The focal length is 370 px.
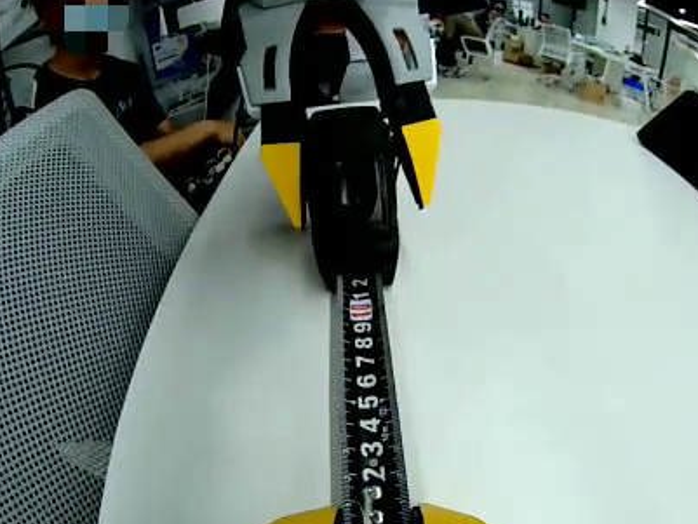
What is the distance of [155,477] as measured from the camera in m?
0.127

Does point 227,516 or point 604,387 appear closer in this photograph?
point 227,516

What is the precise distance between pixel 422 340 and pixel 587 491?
0.105 m

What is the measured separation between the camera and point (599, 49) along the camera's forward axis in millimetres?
2724

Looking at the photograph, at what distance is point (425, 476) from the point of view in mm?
122

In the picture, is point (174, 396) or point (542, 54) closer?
point (174, 396)

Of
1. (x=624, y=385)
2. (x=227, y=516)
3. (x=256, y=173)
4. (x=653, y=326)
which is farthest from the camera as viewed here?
(x=256, y=173)

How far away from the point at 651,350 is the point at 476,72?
3.865 metres

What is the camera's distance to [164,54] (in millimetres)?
1925

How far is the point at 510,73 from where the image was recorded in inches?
128.63

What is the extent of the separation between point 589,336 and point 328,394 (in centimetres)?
13.8

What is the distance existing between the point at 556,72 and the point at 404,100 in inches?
161.57

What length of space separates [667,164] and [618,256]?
0.935ft

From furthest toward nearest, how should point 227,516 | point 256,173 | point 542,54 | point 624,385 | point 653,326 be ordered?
point 542,54 > point 256,173 > point 653,326 > point 624,385 > point 227,516

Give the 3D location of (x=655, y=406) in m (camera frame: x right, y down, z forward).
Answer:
(0.151, 0.064, 0.124)

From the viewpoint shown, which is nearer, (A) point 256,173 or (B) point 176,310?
(B) point 176,310

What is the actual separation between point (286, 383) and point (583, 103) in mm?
3705

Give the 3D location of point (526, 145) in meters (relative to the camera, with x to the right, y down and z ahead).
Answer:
(0.180, -0.129, 0.342)

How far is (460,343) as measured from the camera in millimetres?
169

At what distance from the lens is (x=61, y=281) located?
7.32 inches

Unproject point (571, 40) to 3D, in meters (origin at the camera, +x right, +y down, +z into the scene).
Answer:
(2.214, -2.468, 2.853)

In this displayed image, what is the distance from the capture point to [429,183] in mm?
194

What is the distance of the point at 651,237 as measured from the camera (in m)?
0.221
